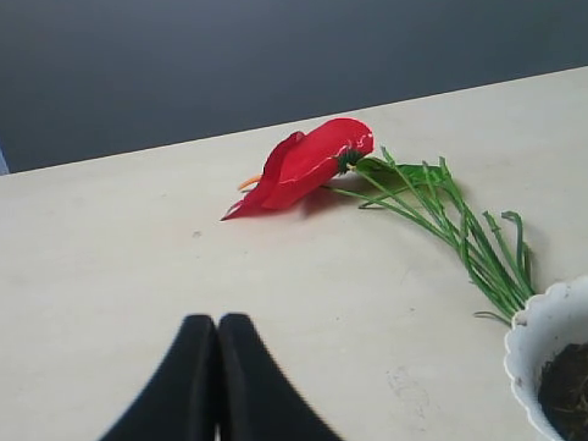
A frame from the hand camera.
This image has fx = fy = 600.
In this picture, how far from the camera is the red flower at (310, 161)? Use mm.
536 millimeters
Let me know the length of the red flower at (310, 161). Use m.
0.157 meters
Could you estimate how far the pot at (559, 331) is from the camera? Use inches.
11.7 inches
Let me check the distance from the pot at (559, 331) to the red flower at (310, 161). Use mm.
270 millimeters
